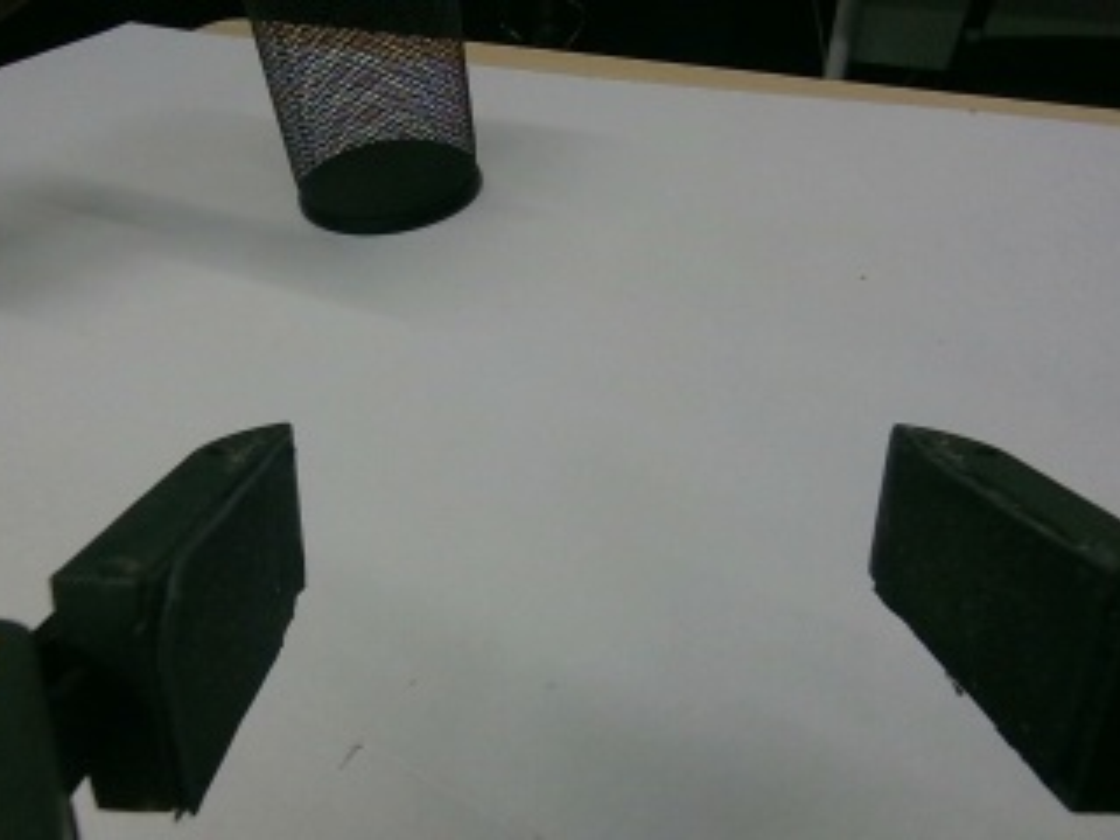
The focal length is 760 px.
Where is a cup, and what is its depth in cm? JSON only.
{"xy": [362, 57], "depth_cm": 27.2}
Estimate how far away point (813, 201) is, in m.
0.313
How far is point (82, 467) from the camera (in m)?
0.227
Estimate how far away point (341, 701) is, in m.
0.167
